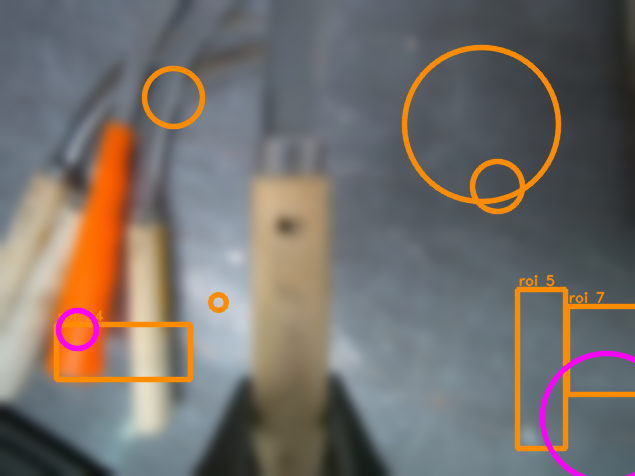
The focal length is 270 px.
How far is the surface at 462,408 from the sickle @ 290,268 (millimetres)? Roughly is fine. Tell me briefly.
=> The straight-line distance between the surface at 462,408 and the sickle @ 290,268 is 186mm.
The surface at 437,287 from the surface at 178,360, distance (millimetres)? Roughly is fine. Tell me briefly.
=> The actual distance between the surface at 437,287 and the surface at 178,360 is close to 181mm.
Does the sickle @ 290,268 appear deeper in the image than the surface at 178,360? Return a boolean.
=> False
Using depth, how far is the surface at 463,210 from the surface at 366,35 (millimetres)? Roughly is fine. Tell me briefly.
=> The Euclidean distance from the surface at 463,210 to the surface at 366,35 measures 111mm.
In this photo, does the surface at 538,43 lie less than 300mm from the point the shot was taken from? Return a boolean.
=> True
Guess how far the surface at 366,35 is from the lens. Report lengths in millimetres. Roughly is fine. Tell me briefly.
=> Looking through the camera, the surface at 366,35 is about 157mm away.
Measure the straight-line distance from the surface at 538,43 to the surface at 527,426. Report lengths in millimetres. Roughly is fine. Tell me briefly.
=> The actual distance between the surface at 538,43 and the surface at 527,426 is close to 216mm.
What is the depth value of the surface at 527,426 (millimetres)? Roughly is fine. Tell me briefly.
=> From the viewpoint of this photo, the surface at 527,426 is 188mm away.
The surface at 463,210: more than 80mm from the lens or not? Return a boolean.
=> True
